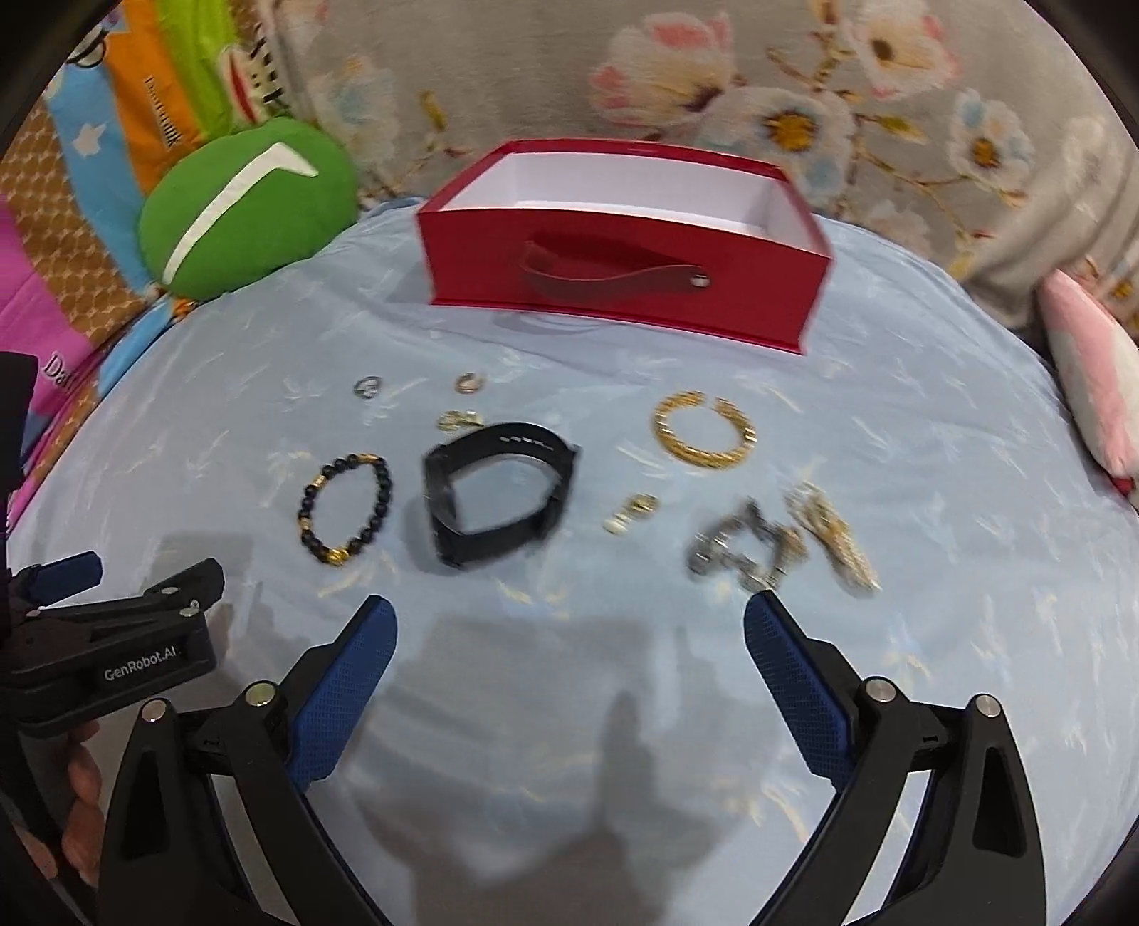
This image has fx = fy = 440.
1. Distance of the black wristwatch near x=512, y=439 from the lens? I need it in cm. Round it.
around 22cm
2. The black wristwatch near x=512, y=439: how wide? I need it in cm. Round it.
around 7cm
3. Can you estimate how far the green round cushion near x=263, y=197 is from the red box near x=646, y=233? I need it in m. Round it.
around 0.56m
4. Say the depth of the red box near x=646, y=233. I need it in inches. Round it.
around 11in
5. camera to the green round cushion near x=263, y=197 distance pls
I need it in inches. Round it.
around 16in
